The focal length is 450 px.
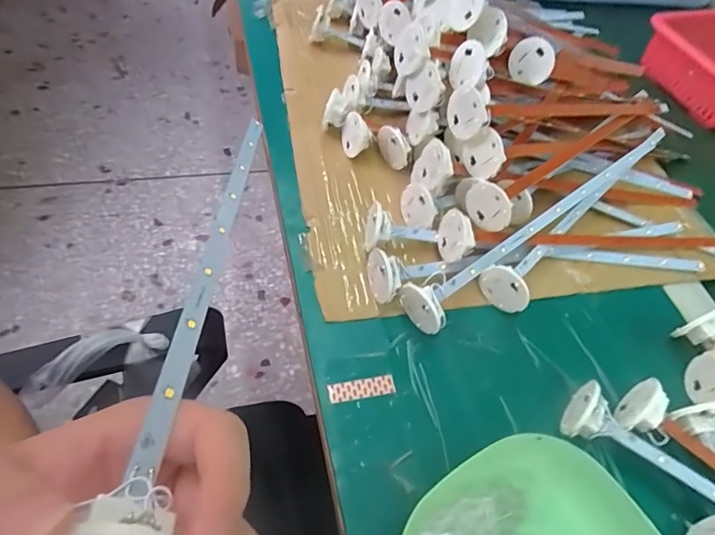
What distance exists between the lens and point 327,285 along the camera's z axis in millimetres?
343

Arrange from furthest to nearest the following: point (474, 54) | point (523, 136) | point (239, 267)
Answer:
point (239, 267)
point (523, 136)
point (474, 54)

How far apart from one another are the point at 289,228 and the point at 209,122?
1408 mm

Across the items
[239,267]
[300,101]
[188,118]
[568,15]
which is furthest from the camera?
[188,118]

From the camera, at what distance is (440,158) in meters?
0.348

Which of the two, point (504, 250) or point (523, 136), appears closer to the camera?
point (504, 250)

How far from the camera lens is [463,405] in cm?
30.4

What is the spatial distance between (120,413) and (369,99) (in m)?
0.363

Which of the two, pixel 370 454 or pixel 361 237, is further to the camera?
pixel 361 237

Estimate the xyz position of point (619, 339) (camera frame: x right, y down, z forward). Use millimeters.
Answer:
(203, 56, 351)

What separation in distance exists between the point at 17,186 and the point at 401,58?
56.80 inches

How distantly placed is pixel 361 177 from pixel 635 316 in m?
0.257

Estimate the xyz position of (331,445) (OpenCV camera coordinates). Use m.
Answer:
(-0.016, 0.109, 0.278)

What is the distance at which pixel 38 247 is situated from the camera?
1212 mm

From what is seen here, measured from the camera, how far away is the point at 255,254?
1284 mm

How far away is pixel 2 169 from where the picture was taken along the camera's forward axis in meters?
1.390

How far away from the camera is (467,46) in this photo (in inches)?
14.49

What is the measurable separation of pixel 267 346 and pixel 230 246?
1.107 ft

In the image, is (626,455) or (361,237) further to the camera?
(361,237)

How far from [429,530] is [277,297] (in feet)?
3.237

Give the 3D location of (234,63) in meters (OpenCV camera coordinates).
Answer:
(-0.508, -0.849, 1.880)

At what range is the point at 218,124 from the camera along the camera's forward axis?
1.603m

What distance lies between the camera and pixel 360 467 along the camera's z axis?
274mm
